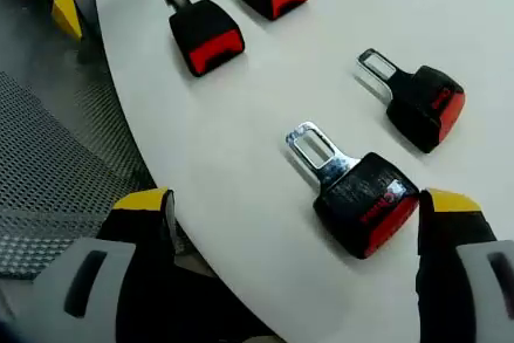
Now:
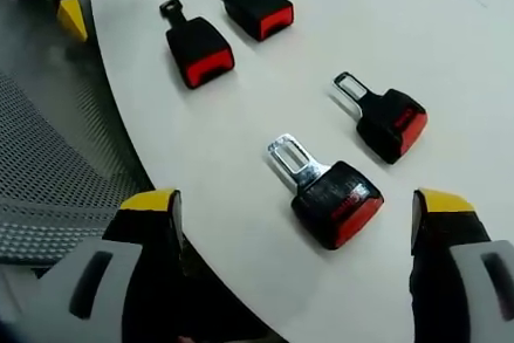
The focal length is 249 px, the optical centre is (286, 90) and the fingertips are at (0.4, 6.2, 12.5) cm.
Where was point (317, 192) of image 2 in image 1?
[344, 191]
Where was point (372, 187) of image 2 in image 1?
[410, 184]
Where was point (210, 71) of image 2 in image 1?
[217, 56]
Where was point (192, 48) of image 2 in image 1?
[197, 32]
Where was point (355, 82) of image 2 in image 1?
[382, 60]
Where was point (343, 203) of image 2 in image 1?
[375, 203]
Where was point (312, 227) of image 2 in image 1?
[337, 232]
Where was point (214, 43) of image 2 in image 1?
[221, 25]
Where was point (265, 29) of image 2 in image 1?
[277, 7]
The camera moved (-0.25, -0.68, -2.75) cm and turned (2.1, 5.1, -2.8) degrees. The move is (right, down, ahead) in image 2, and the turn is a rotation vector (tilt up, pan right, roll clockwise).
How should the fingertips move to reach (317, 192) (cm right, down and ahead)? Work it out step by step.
In image 1: (344, 191)
Lens distortion: too large to triangulate
Depth by eye ≈ 15.2 cm
Right of the camera ≈ 2.1 cm
Down from the camera ≈ 6.7 cm
Offset = (right, down, depth) − fingertips = (2.1, 6.7, 15.2) − (0.4, 6.2, 12.5) = (1.7, 0.5, 2.7) cm
Between the fingers? no
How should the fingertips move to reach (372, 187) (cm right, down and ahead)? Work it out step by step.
In image 1: (410, 184)
Lens distortion: too large to triangulate
Depth by eye ≈ 15.4 cm
Right of the camera ≈ 6.0 cm
Down from the camera ≈ 6.7 cm
Offset = (right, down, depth) − fingertips = (6.0, 6.7, 15.4) − (0.4, 6.2, 12.5) = (5.6, 0.5, 2.9) cm
Between the fingers? no
